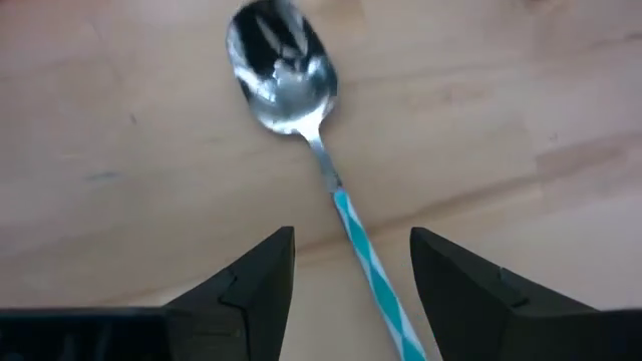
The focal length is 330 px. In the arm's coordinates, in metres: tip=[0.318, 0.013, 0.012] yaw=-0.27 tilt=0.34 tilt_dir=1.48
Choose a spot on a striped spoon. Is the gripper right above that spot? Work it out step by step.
Striped spoon: at (301, 130)
Spot straight below the gripper: (352, 231)
Offset right in the image ≈ -0.020 m
Offset up in the image ≈ 0.040 m
Image right, in the arm's axes = (cos(yaw), sin(yaw)) = (cos(-0.27), sin(-0.27)) = (0.964, -0.267)
Image up, in the arm's axes = (-sin(yaw), cos(yaw)) = (0.267, 0.964)
Move = offset right * image right + offset up * image up = -0.020 * (0.964, -0.267) + 0.040 * (0.267, 0.964) = (-0.009, 0.044) m
Goal = tip + move = (0.318, 0.013) + (-0.009, 0.044) = (0.309, 0.057) m
Distance to move = sqrt((-0.009)^2 + 0.044^2) = 0.045 m
Lined up (within 0.02 m)? 0.045 >= 0.02, so no
